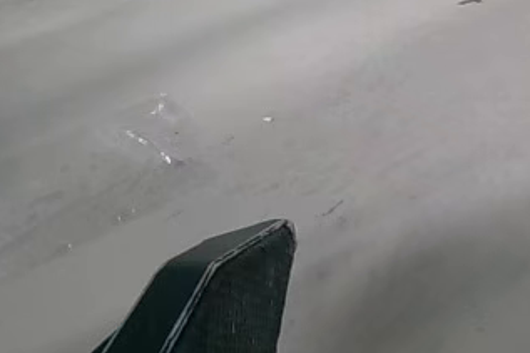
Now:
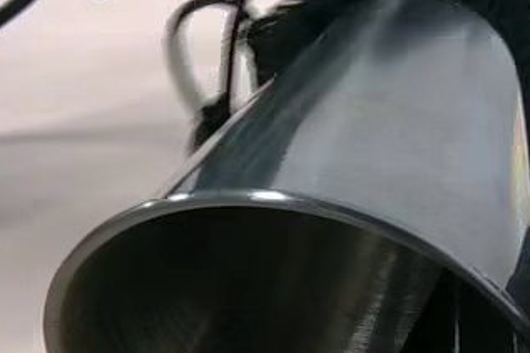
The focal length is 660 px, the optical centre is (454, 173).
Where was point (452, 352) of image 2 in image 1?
on the gripper
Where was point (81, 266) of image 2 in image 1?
on the gripper
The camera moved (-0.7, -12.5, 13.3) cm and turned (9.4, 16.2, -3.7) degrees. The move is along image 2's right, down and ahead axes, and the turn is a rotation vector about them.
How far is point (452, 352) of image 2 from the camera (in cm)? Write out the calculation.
Match in image 1: it moves with the camera, so can't triangulate
Depth: about 6.4 cm
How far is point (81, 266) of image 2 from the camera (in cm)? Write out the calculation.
Match in image 1: it moves with the camera, so can't triangulate
Depth: about 6.6 cm
